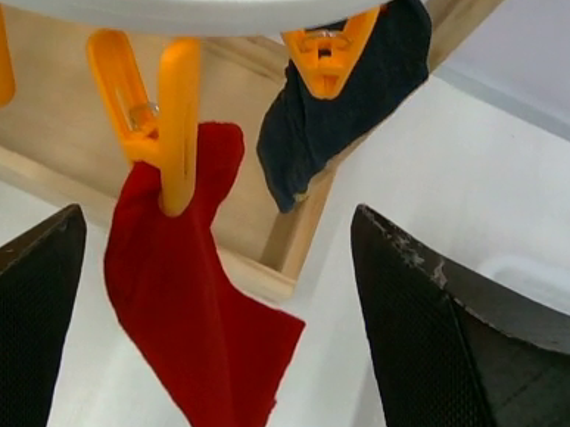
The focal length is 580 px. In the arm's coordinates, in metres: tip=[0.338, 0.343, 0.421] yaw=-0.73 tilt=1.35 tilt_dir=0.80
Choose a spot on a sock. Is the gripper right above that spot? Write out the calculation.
Sock: at (218, 348)
Spot straight below the gripper: (194, 256)
Gap right in the image ≈ 0.016 m
Gap up in the image ≈ -0.022 m
Image right, in the arm's axes = (cos(yaw), sin(yaw)) = (cos(-0.73), sin(-0.73)) = (0.745, -0.667)
Image up, in the arm's axes = (-sin(yaw), cos(yaw)) = (0.667, 0.745)
Move = gap right * image right + gap up * image up = 0.016 * (0.745, -0.667) + (-0.022) * (0.667, 0.745) = (-0.003, -0.027) m
New position = tip + move = (0.338, 0.343) + (-0.003, -0.027) = (0.335, 0.316) m
Distance to move = sqrt((-0.003)^2 + (-0.027)^2) = 0.027 m
Lined up (within 0.02 m)? 0.027 >= 0.02, so no
